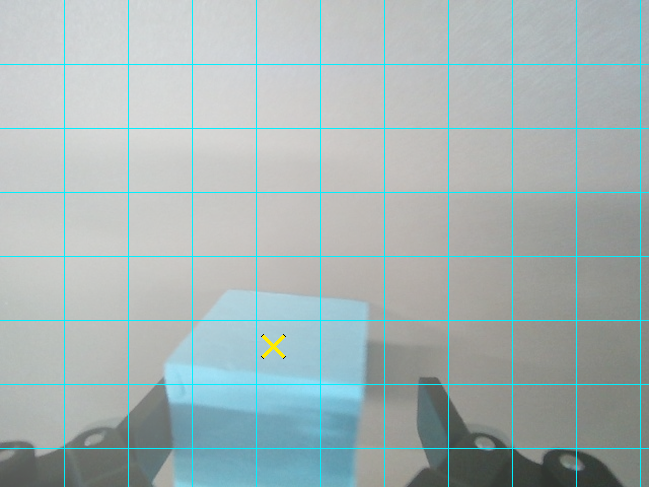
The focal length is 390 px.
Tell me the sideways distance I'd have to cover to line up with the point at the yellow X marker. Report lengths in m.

left 0.007 meters

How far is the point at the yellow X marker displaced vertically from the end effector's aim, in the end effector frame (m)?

up 0.034 meters

